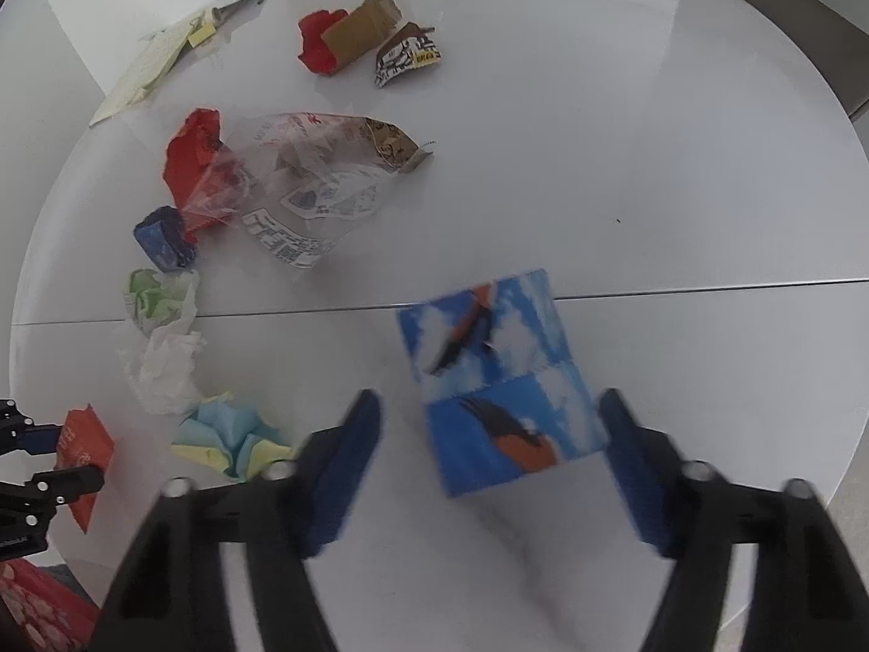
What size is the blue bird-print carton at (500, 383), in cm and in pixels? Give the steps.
True span ~ 5.7 cm
Edge pixels: (471, 289), (529, 473)
Span in the image = sqrt((529 - 471)**2 + (473 - 289)**2) = 193 px
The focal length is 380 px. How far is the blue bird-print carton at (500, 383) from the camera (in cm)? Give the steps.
Depth = focal length * true span / span in the image = 380 * 5.7 / 193 = 11.2 cm
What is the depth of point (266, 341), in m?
0.164
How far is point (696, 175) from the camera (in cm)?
19.0
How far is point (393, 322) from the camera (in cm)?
16.4
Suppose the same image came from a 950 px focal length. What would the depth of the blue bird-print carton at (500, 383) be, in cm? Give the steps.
Depth = focal length * true span / span in the image = 950 * 5.7 / 193 = 28.1 cm
